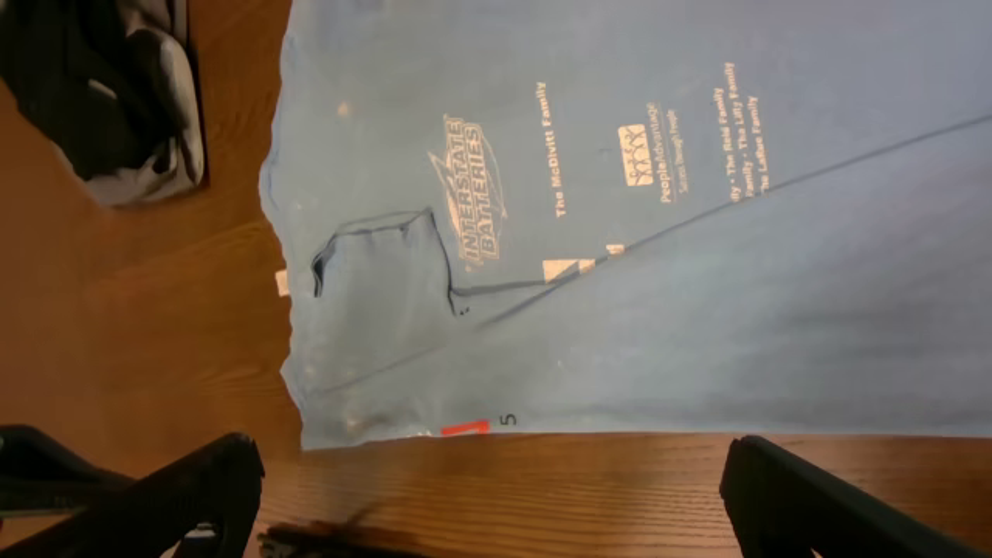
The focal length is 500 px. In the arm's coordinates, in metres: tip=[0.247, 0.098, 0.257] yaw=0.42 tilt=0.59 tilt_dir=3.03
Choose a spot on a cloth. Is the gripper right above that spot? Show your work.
Cloth: at (662, 191)
Going straight down, the gripper lands at: (700, 281)
Gap right in the image ≈ -0.026 m
Gap up in the image ≈ 0.057 m
Image right, in the arm's axes = (cos(yaw), sin(yaw)) = (cos(0.42), sin(0.42)) = (0.913, 0.408)
Image up, in the arm's axes = (-sin(yaw), cos(yaw)) = (-0.408, 0.913)
Move = gap right · image right + gap up · image up = -0.026 · (0.913, 0.408) + 0.057 · (-0.408, 0.913) = (-0.047, 0.041) m
New position = tip + move = (0.247, 0.098) + (-0.047, 0.041) = (0.200, 0.139) m
Distance to move = √((-0.047)² + 0.041²) = 0.062 m
Lined up (within 0.02 m)? 0.062 ≥ 0.02, so no
